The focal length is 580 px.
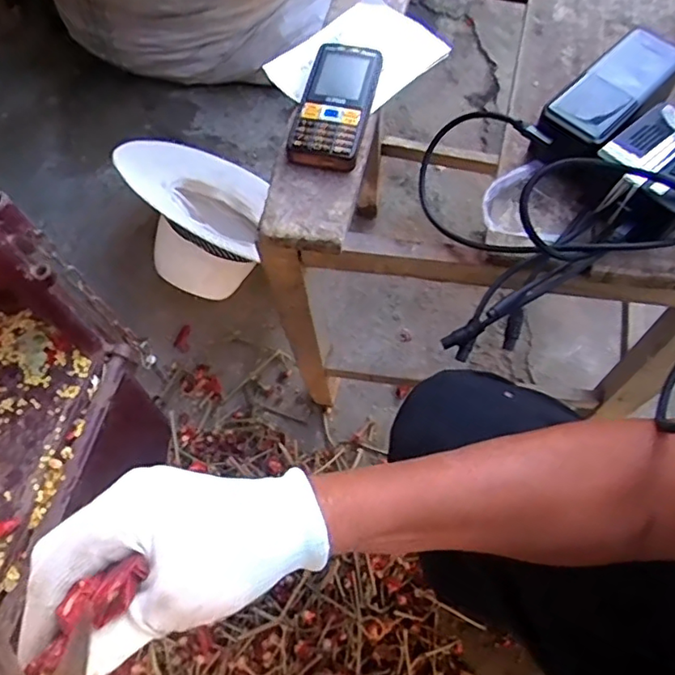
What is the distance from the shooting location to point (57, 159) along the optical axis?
3.462 feet

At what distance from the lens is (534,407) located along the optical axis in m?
0.391

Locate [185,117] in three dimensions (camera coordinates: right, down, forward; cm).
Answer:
(-28.4, -41.1, 108.8)

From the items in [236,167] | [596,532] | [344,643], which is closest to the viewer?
[596,532]

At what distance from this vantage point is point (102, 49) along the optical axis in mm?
1040

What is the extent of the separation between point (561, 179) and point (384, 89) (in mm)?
207

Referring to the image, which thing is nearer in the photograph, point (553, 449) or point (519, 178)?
point (553, 449)

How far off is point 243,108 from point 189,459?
670mm

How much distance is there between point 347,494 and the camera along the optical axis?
0.928ft

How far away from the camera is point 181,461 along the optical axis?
789 mm

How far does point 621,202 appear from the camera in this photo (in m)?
0.422

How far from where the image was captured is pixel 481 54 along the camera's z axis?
106.2 cm

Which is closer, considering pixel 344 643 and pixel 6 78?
pixel 344 643

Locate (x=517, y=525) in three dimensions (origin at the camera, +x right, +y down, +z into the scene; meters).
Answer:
(0.096, 0.101, 0.315)

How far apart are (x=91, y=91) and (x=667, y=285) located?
108.3 centimetres

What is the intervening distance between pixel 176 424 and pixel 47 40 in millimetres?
796

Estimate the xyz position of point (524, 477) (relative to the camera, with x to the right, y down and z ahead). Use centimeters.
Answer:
(10.0, 7.5, 31.4)

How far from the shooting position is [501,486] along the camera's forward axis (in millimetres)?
311

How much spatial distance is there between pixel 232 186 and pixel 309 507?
77.3cm

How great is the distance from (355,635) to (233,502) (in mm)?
472

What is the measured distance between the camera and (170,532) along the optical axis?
0.265 meters

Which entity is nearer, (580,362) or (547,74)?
(547,74)

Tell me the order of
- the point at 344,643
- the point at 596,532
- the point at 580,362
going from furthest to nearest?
the point at 580,362, the point at 344,643, the point at 596,532
